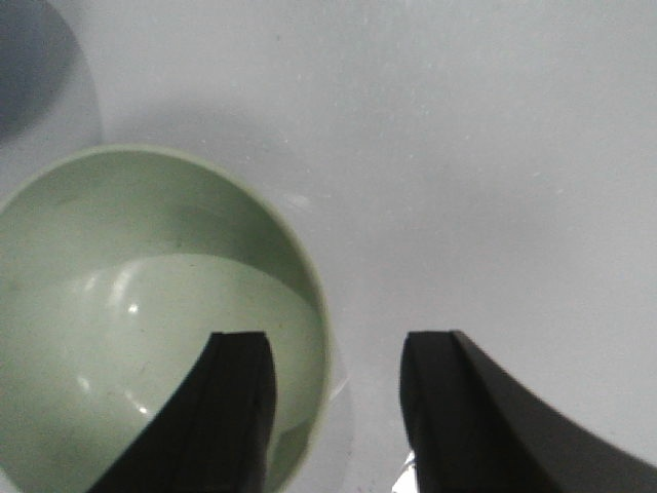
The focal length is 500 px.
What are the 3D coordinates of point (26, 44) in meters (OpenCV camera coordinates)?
(-0.134, -0.085, 0.229)

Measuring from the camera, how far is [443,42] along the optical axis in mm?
203

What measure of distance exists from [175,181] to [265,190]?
0.132 ft

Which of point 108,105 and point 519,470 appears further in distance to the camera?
point 108,105

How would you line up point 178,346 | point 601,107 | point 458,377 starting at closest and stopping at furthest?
point 458,377 → point 601,107 → point 178,346

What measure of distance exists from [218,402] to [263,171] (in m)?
0.138

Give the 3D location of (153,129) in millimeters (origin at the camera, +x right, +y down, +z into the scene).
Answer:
(-74, -45, 220)

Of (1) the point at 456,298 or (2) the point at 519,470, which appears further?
(1) the point at 456,298

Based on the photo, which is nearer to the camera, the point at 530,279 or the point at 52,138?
the point at 530,279

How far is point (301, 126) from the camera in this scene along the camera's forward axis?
0.695 ft

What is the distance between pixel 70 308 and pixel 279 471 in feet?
0.355

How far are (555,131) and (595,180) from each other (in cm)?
2.4

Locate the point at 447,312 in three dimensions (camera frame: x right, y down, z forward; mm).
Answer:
(49, 32, 205)

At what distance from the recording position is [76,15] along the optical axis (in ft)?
0.739

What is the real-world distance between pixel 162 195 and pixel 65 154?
64mm

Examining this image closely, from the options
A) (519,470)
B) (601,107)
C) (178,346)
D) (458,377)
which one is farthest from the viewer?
(178,346)

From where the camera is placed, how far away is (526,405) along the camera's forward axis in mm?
81

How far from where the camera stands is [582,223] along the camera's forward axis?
0.197 m

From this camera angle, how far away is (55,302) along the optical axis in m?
0.205

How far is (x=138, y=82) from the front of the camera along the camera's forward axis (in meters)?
0.221

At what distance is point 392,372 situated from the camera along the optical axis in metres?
0.208

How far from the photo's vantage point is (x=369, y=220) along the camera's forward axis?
0.686 feet

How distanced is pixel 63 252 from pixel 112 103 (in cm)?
6.9
